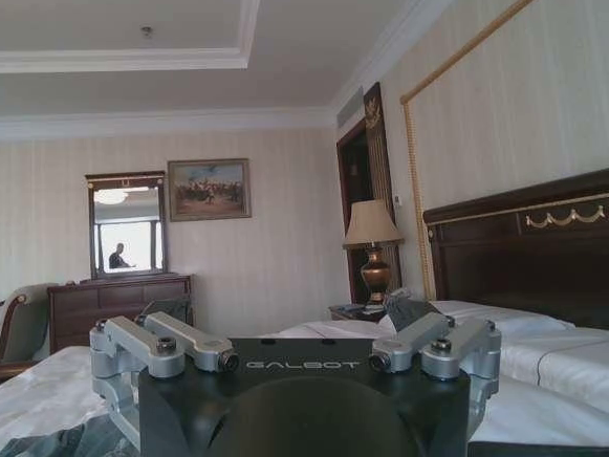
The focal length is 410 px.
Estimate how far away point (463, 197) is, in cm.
218.5
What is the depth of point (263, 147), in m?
4.195
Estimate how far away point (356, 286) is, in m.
4.007
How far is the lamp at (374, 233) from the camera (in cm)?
285.5
